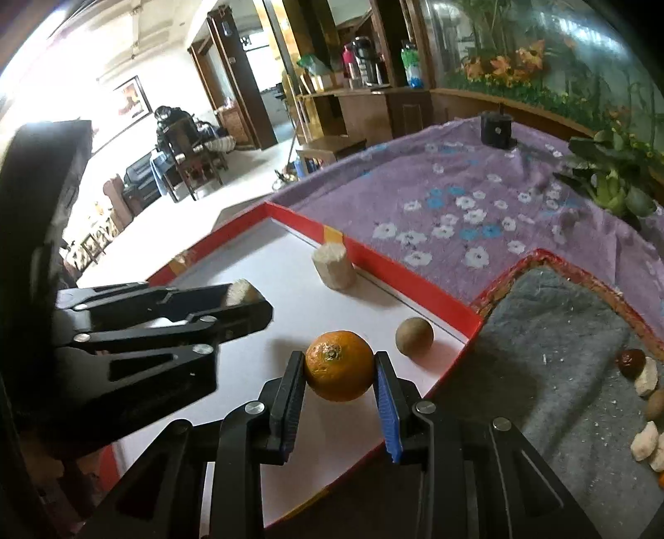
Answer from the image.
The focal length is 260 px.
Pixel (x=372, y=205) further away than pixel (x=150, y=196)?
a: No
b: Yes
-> a
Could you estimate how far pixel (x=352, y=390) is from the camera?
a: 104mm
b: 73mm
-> a
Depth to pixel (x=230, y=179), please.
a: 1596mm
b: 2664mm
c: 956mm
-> b
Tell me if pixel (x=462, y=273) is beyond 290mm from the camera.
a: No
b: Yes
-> a
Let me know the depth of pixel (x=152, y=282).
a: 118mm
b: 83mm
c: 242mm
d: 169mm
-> c
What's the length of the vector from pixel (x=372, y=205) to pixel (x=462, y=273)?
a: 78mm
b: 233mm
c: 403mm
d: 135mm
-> d
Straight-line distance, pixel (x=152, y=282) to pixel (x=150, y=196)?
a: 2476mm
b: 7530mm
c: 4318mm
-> c
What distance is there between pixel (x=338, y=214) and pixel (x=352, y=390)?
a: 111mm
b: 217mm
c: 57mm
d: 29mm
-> b
